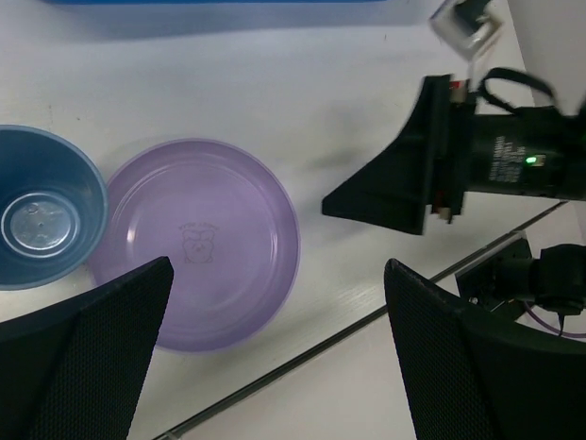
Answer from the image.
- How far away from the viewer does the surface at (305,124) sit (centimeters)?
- About 43.8 centimeters from the camera.
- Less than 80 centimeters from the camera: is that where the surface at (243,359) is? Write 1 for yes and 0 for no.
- 1
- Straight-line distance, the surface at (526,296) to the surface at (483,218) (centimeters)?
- They're about 13.1 centimeters apart.
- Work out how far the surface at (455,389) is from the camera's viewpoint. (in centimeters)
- 8.3 centimeters or so.
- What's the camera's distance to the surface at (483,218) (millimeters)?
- It's roughly 590 millimeters from the lens.
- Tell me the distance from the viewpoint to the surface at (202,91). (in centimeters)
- Somewhere near 37.9 centimeters.
